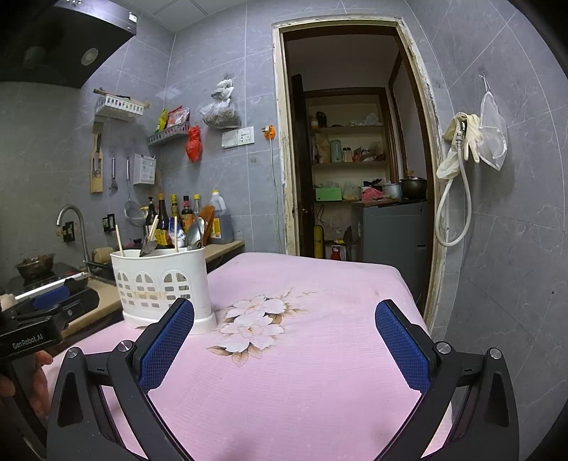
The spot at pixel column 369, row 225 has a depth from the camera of 122.4cm.
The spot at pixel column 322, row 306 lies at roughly 36.7cm from the camera.
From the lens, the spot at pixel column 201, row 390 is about 17.8cm away.
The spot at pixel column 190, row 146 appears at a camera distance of 97.3cm.
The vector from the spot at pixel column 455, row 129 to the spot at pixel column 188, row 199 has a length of 131.0cm.
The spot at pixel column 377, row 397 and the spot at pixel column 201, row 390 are 18.0cm apart.
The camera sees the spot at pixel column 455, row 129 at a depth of 59.4cm.
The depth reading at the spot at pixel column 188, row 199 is 107.0cm.
